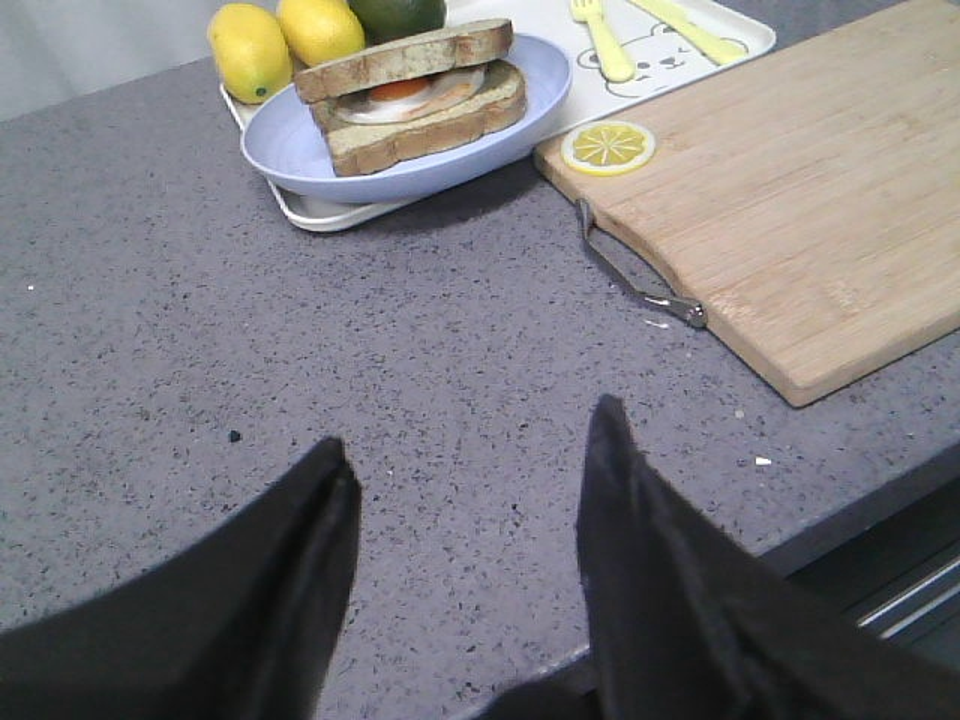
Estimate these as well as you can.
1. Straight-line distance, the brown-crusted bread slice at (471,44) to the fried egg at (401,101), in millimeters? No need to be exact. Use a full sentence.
A string stretched from the brown-crusted bread slice at (471,44) to the fried egg at (401,101) would measure 58 mm.
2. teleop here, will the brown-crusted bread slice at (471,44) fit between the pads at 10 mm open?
no
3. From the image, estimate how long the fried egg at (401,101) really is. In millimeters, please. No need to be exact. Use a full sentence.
A ruler laid along the fried egg at (401,101) would read about 98 mm.
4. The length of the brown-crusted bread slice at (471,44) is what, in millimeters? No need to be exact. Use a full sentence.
The span of the brown-crusted bread slice at (471,44) along its longest direction is 140 mm.
